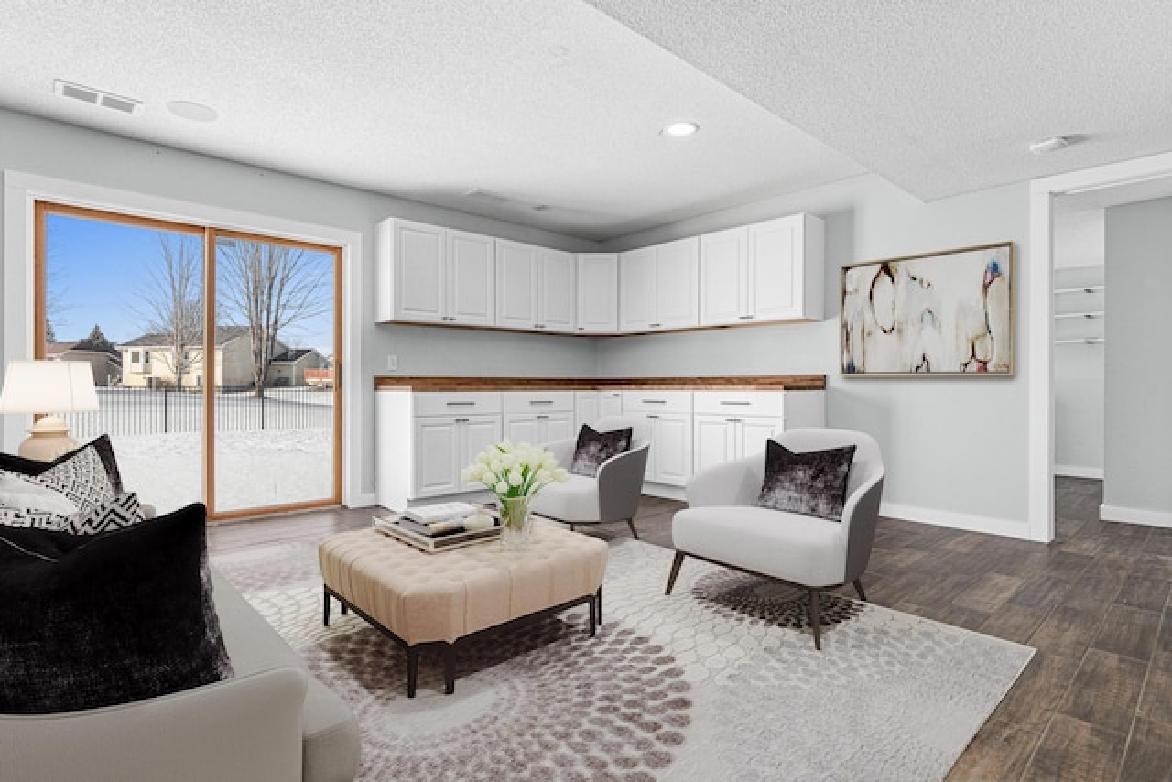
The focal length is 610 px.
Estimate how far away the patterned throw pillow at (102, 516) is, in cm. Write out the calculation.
Edge pixels: (70, 531), (140, 503)
Real size ≈ 14.0 cm
Size in pixels = √((140 - 70)² + (531 - 503)²) = 75 px
Distance from the camera = focal length × real size / size in pixels = 610 × 14.0 / 75 = 113.9 cm
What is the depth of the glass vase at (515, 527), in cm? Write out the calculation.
Edge pixels: (514, 497), (518, 550)
Real size ≈ 20.4 cm
Size in pixels = √((518 - 514)² + (550 - 497)²) = 53 px
Distance from the camera = focal length × real size / size in pixels = 610 × 20.4 / 53 = 234.8 cm
